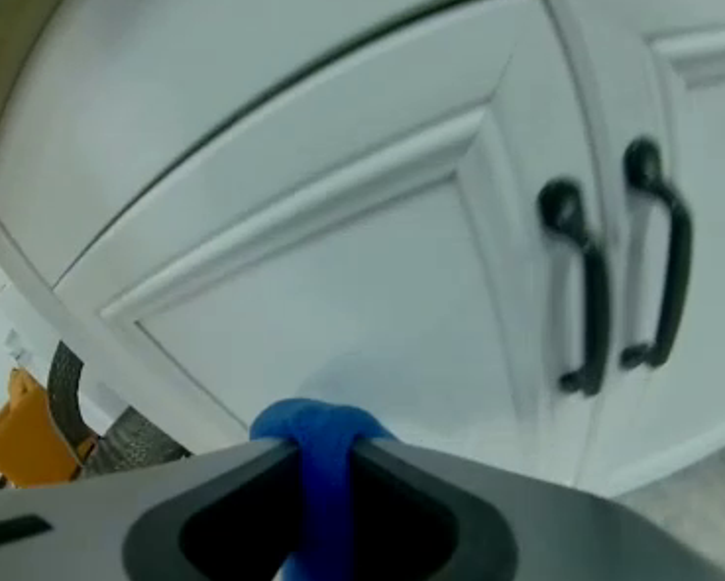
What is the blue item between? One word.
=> Jaws
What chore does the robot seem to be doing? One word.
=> Cleaning
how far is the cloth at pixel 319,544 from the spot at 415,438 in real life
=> 12.9 cm
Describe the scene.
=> A gripper holds a bunched blue cloth in front of white panelled cabinet doors with two dark curved handles. At the lower left, a dark textured curved object and something orange are partly visible. The view is tilted and slightly blurry, with a patch of greyish floor at the lower right.
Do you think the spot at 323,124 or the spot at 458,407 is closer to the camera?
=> The spot at 323,124
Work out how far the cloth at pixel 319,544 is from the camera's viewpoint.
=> 9.0 cm
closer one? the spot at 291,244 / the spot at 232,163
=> The spot at 232,163
